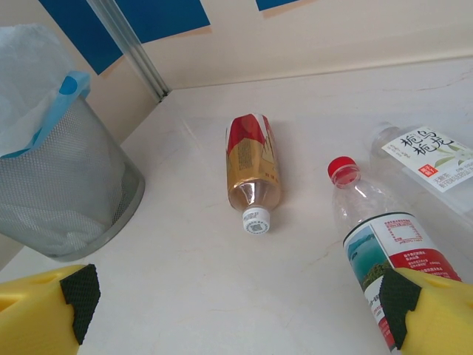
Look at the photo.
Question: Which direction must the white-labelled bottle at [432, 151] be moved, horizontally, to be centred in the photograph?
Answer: Left.

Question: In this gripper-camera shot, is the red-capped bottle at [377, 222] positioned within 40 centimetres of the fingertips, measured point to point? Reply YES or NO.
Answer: YES.

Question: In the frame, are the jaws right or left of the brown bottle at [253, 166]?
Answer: Left.

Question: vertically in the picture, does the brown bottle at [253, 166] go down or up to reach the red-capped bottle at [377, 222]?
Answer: Down.

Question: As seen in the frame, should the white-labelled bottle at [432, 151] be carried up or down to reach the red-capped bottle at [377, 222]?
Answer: Down.

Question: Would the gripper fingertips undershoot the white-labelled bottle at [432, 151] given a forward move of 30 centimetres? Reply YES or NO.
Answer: NO.

